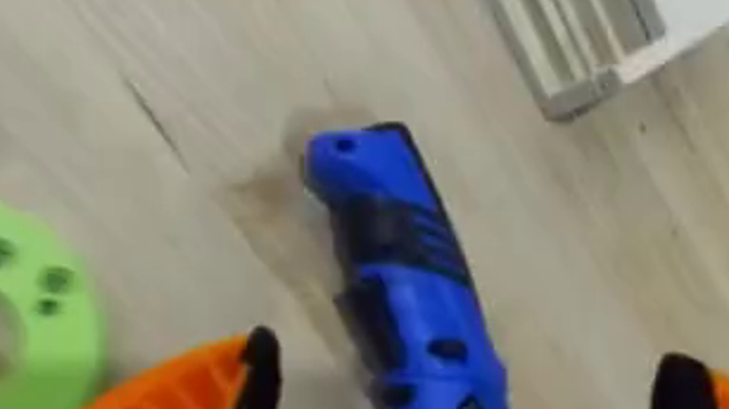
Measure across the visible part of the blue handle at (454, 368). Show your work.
Physical span ~ 4.7 cm
Edges: (381, 395), (495, 354)
Span in pixels = sqrt((495 - 381)**2 + (395 - 354)**2) = 121 px
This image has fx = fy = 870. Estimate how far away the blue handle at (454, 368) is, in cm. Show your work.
Depth = focal length * physical span / span in pixels = 870 * 4.7 / 121 = 33.8 cm
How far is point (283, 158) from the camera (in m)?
0.337
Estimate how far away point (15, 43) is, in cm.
29.3
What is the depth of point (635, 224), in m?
0.418
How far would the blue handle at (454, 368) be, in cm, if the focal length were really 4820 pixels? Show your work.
Depth = focal length * physical span / span in pixels = 4820 * 4.7 / 121 = 187.2 cm
